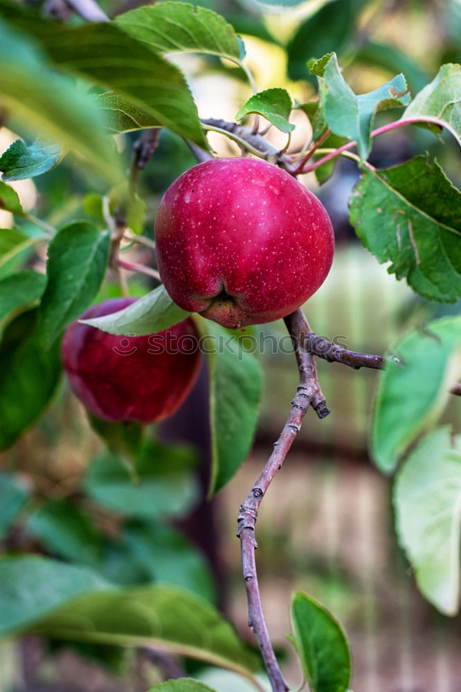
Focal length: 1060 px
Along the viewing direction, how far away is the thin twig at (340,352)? About 40.6 centimetres
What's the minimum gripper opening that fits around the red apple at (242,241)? About 7.2 centimetres
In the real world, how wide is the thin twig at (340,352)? About 0.6 centimetres
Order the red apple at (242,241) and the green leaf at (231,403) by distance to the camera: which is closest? The red apple
